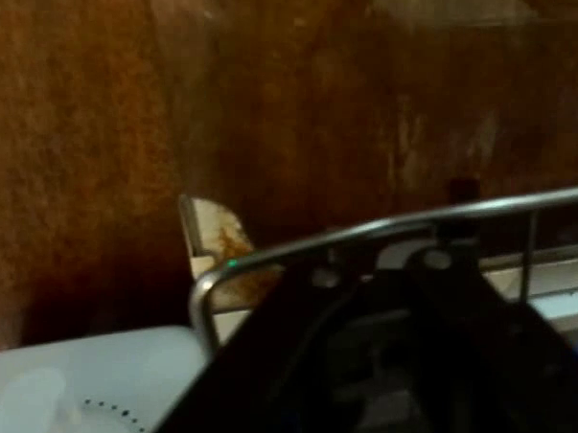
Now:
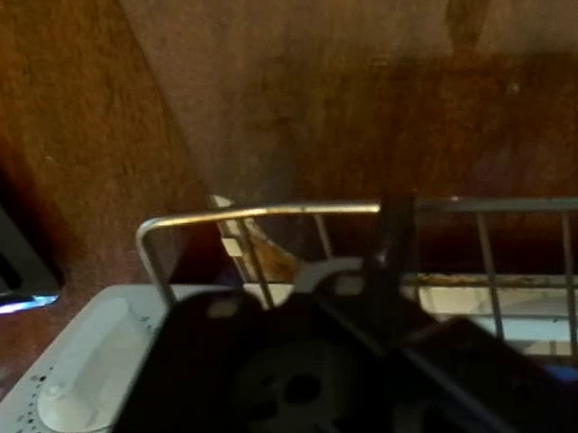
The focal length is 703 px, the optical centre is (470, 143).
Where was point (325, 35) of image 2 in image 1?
out of view
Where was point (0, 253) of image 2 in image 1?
out of view
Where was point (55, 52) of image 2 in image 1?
out of view
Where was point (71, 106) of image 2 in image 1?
out of view
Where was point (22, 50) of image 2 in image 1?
out of view
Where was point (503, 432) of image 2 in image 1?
on the gripper
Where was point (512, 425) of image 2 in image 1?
on the gripper
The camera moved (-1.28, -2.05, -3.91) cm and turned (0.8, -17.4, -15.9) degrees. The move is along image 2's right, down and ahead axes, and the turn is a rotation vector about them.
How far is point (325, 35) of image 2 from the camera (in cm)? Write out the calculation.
In image 1: out of view, so can't triangulate
Depth ≈ 21.9 cm
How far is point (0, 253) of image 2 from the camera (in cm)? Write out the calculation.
In image 1: out of view, so can't triangulate
Depth ≈ 28.1 cm
